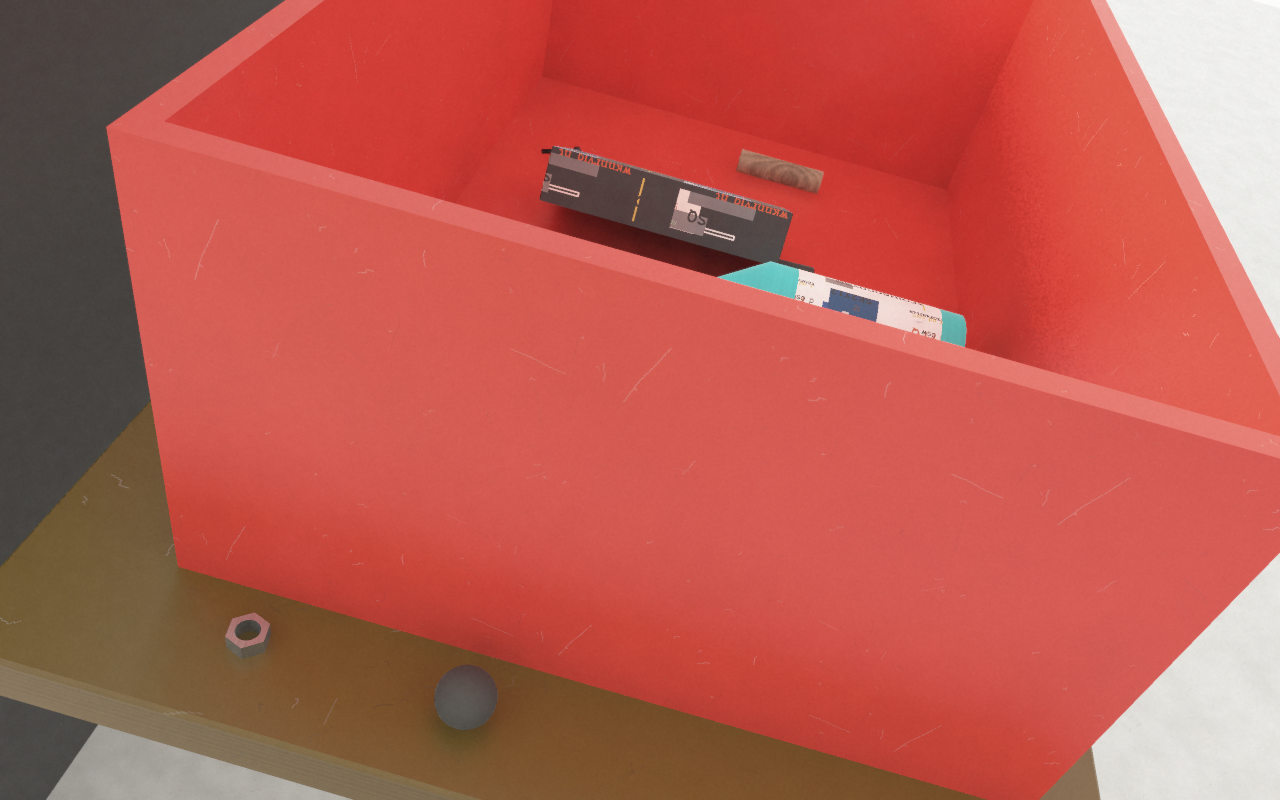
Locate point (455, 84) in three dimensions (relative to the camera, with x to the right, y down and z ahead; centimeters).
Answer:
(-11.7, -20.0, 63.5)

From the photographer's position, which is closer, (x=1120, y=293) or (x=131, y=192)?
(x=131, y=192)

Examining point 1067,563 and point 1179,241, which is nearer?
point 1067,563

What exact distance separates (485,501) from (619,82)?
59.6cm

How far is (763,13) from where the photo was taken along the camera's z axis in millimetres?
828

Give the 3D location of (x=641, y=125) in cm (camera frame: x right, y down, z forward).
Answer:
(0.1, -23.8, 86.7)

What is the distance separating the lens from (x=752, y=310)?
31.0 centimetres

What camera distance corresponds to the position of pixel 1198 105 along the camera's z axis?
10.649ft

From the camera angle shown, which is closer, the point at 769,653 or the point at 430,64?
the point at 769,653

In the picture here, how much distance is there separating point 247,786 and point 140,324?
32.96 inches

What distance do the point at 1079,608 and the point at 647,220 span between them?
391 millimetres

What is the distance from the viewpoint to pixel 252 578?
0.450m

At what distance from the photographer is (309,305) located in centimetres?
34.3

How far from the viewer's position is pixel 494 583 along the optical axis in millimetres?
420

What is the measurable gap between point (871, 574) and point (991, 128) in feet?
1.796

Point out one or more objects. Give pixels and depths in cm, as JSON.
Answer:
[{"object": "ball", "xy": [465, 697], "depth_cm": 40.9}, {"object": "cylinder", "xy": [779, 171], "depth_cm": 82.6}]

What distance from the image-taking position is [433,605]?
0.438 m

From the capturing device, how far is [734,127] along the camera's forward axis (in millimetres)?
895
